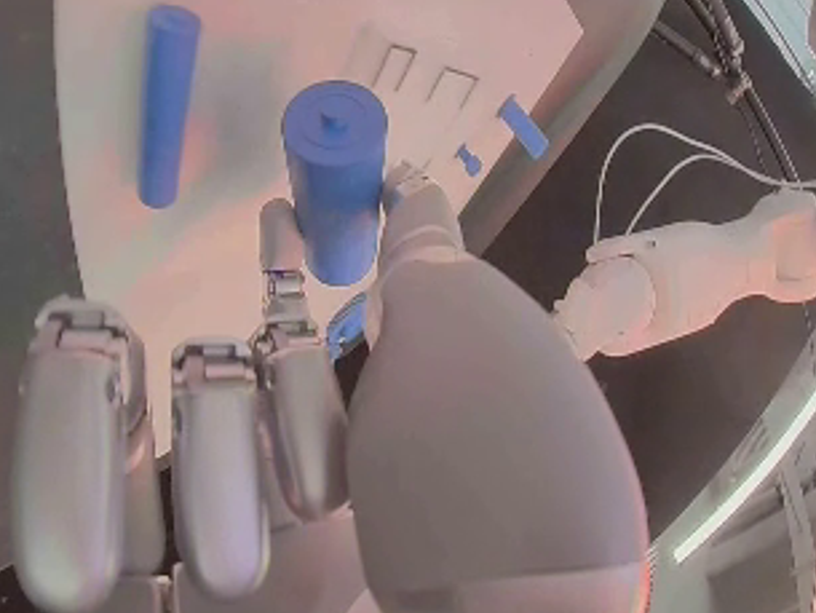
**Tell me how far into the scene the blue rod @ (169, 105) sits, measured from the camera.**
84 millimeters.

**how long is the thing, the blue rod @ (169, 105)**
50 millimeters.

